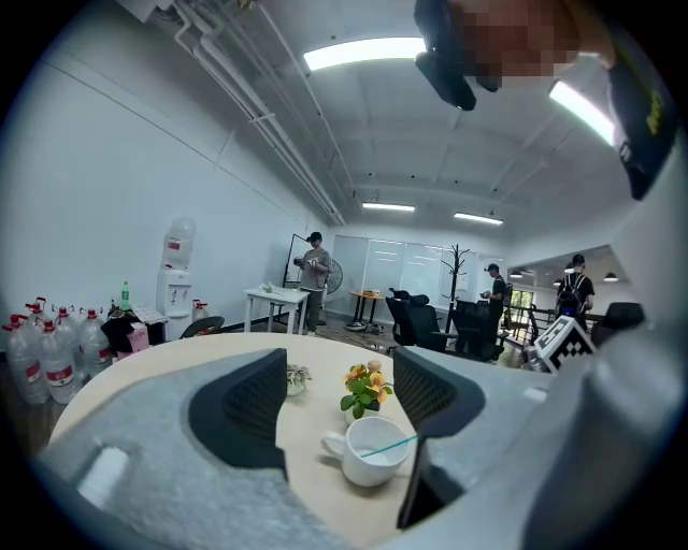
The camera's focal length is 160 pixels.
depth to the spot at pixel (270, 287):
1.7 metres
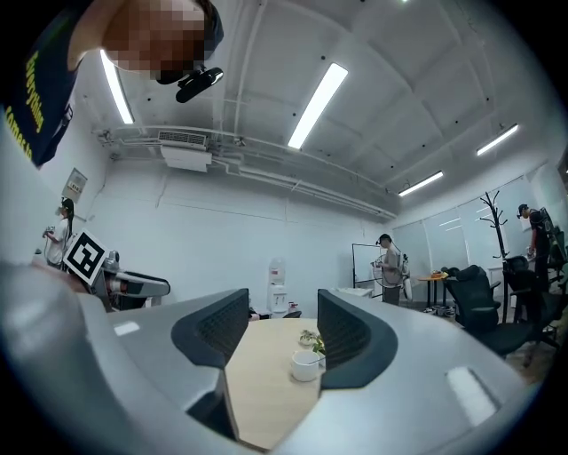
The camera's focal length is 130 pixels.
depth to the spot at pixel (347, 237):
3.3 metres
